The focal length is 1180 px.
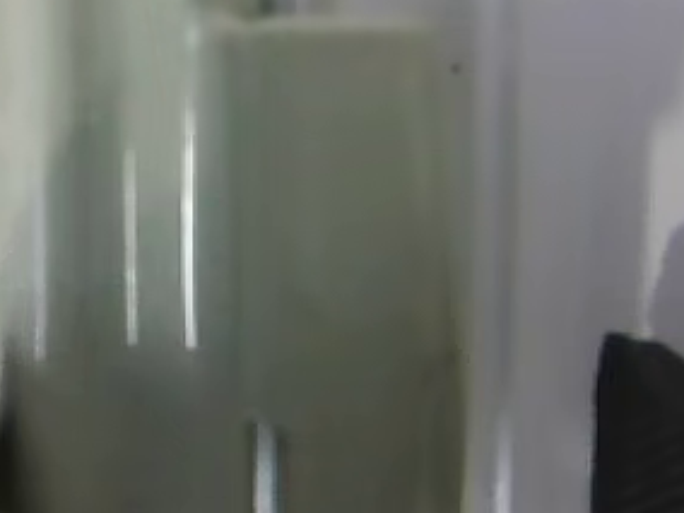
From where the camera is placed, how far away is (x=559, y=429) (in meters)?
0.153

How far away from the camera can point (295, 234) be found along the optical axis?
0.098m

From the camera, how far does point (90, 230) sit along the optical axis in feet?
0.337

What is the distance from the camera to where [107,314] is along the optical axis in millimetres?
103

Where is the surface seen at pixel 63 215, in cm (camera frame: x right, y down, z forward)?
(-2.5, -0.4, 10.4)

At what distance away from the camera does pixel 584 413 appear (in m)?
0.149

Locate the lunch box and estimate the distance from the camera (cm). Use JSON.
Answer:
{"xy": [217, 355], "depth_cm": 9.9}

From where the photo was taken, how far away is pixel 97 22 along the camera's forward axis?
0.101 metres

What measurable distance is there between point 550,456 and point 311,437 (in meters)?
0.060

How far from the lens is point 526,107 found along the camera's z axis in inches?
5.95

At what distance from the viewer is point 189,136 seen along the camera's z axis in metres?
0.096

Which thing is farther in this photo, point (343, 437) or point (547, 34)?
point (547, 34)

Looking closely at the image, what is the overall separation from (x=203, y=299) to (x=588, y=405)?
0.067 metres

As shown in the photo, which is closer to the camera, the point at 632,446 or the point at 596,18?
the point at 632,446

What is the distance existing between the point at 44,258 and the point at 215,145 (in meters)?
0.022

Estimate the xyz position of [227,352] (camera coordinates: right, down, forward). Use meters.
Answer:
(-0.010, 0.008, 0.099)
